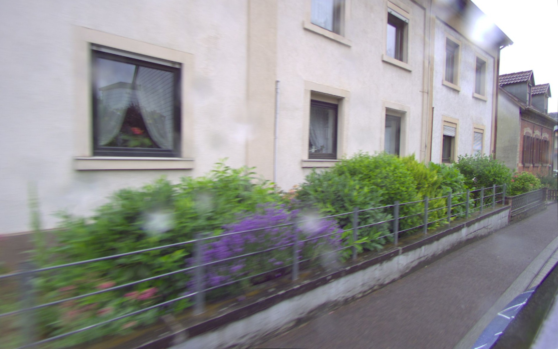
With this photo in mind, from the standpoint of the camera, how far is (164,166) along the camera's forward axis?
412 centimetres

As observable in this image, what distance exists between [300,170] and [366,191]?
70.3 inches

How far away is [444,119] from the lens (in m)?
9.52

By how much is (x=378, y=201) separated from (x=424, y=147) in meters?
5.65

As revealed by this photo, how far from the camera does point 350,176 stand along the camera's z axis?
4586mm

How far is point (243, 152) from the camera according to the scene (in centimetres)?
498

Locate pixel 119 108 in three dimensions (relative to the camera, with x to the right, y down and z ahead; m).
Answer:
(-2.20, -0.85, 4.08)

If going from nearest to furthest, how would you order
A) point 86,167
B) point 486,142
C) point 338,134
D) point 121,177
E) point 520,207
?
point 86,167 < point 121,177 < point 338,134 < point 520,207 < point 486,142

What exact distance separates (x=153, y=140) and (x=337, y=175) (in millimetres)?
2849

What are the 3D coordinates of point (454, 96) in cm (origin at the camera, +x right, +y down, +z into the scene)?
(623, -251, 1003)

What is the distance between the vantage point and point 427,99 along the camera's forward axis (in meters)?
8.66

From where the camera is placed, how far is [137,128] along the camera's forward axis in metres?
4.07

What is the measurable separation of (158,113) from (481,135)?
495 inches

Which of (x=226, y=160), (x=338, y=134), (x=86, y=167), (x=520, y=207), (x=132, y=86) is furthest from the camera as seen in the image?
(x=520, y=207)

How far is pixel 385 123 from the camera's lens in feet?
27.9

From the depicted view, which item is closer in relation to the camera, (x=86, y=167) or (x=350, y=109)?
(x=86, y=167)

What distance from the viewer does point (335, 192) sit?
383 cm

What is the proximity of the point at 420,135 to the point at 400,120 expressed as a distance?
893 mm

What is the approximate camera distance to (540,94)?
62.8 ft

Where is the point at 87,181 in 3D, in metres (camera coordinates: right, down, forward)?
(-2.34, 0.13, 3.60)

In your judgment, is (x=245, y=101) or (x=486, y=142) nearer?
(x=245, y=101)

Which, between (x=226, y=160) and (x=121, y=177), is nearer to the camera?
(x=121, y=177)

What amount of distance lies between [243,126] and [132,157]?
184 cm
